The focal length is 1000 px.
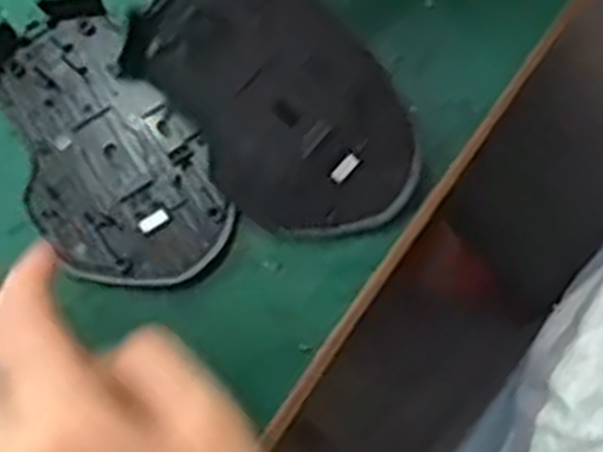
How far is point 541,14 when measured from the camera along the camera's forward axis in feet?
1.275

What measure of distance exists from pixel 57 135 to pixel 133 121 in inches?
1.16

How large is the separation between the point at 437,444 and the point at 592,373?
0.145 meters

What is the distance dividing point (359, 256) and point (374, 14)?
3.85 inches

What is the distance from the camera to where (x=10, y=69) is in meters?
0.403

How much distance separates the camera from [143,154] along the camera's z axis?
1.298 feet

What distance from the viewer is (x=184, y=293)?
1.263 feet

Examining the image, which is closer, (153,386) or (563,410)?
(153,386)

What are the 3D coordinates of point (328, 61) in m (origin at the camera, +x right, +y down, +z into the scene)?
(0.010, -0.061, 0.369)

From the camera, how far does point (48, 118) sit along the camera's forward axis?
0.401 m

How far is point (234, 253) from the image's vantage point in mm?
387

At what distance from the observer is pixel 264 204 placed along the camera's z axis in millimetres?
382

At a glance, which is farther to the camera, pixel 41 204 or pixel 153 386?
pixel 41 204

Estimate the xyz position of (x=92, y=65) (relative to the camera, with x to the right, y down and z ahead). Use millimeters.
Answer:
(-79, -62, 402)

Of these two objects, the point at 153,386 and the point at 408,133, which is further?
the point at 408,133

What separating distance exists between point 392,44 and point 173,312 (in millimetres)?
133

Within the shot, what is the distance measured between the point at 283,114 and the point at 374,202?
0.047 meters

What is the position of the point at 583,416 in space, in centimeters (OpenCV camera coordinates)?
(11.5, 7.9, 40.1)

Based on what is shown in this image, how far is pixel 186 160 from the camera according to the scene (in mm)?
393

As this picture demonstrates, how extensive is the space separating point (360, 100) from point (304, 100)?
0.021m

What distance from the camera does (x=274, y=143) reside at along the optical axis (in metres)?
0.376
